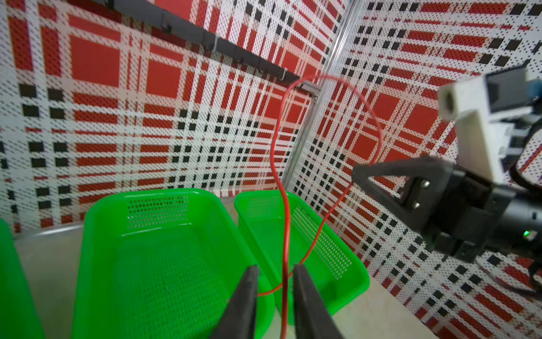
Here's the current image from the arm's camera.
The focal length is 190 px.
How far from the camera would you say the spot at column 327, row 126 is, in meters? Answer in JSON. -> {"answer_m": 0.797}
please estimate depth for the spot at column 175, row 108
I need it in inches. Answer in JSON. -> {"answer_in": 19.4}
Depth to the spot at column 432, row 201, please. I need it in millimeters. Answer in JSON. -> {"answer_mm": 176}
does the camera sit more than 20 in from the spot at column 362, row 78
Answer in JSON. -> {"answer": true}
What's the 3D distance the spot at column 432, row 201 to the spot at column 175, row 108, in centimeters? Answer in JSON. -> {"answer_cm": 54.0}
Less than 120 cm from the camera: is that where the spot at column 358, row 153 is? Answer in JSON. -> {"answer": true}
